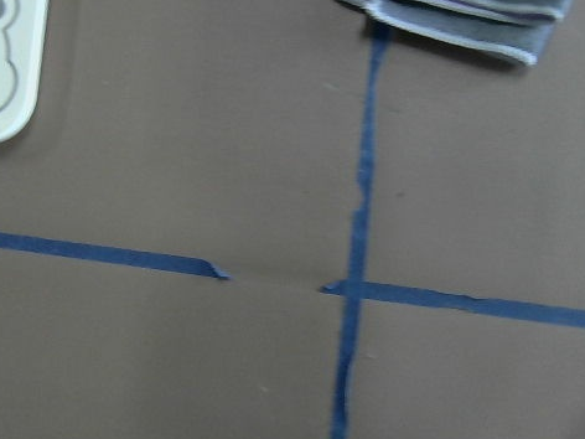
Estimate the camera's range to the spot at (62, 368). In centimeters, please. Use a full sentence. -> The spot at (62, 368) lies at roughly 34.9cm from the camera.
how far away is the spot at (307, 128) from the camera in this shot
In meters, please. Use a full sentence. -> Measured from the camera, the spot at (307, 128) is 0.345m away.
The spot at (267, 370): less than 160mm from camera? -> no
